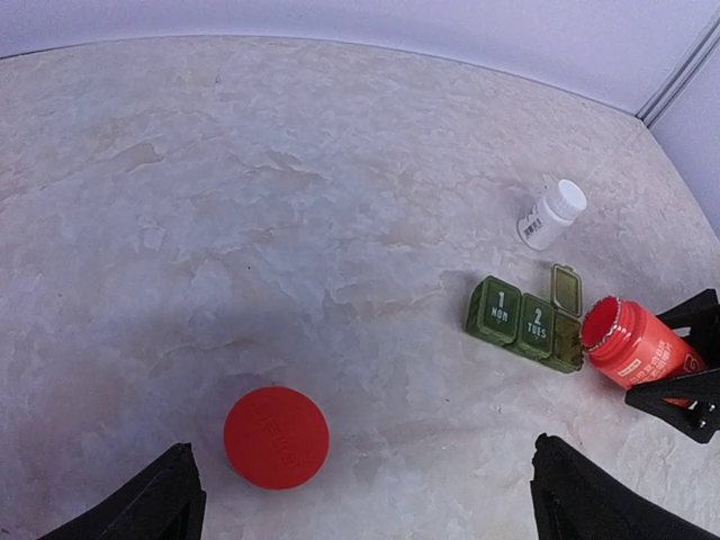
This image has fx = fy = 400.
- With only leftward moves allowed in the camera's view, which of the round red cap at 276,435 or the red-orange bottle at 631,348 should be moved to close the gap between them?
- The red-orange bottle
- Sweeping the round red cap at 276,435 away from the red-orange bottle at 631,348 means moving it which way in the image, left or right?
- Left
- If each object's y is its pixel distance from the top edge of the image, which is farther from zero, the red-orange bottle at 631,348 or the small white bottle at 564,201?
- The red-orange bottle
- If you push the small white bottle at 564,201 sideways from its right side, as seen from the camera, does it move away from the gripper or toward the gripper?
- Toward the gripper
